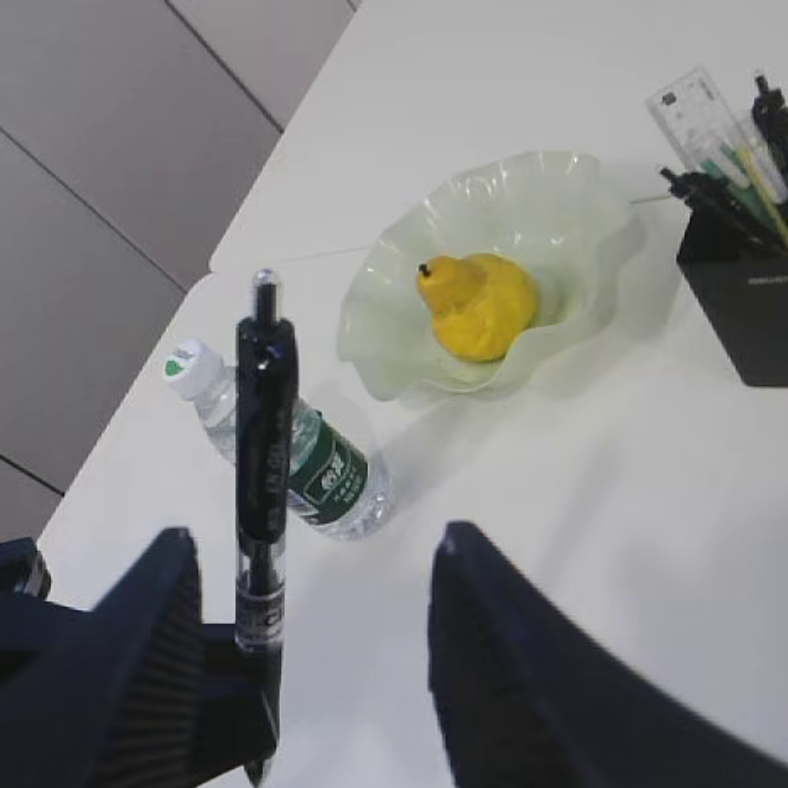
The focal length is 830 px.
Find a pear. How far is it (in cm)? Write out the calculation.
Location: (477, 307)
Endpoints: (429, 311), (537, 306)
Apparent span = √((537 − 429)² + (311 − 306)²) = 108 px
True span ≈ 7.2 cm
Depth = focal length × true span / apparent span = 830 × 7.2 / 108 = 55.3 cm
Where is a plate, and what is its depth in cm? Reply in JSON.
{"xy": [568, 204], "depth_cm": 58.9}
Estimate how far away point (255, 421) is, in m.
0.183
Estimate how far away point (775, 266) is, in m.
0.368
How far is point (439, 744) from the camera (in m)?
0.437
